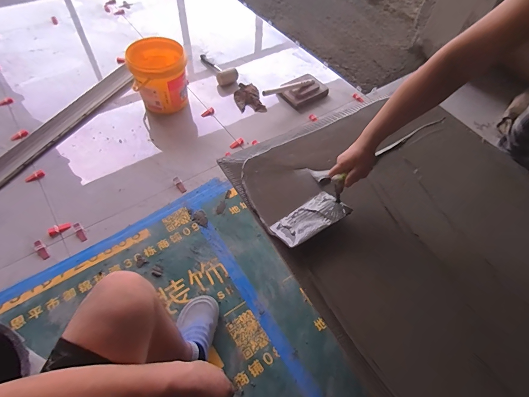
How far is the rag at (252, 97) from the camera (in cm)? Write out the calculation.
Edges: (236, 105), (265, 106)
True span ≈ 13.9 cm
Span in pixels = sqrt((265 - 236)^2 + (106 - 105)^2) = 29 px
Focal length ≈ 310 px
Distance = focal length * true span / span in pixels = 310 * 13.9 / 29 = 148.6 cm
